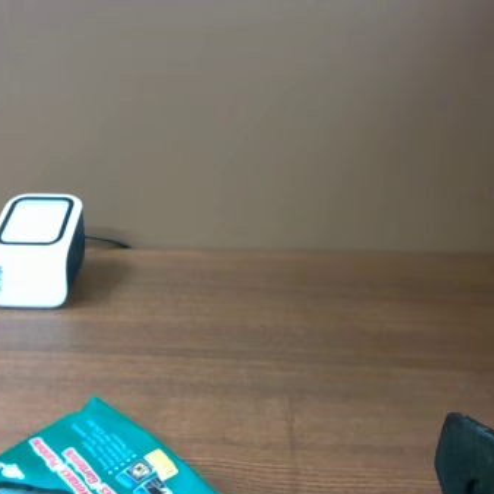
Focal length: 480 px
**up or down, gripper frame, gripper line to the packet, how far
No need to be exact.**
Roughly 162 millimeters down.

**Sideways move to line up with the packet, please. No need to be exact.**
It's 71 millimeters to the left.

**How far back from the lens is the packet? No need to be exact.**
Maybe 283 millimeters.

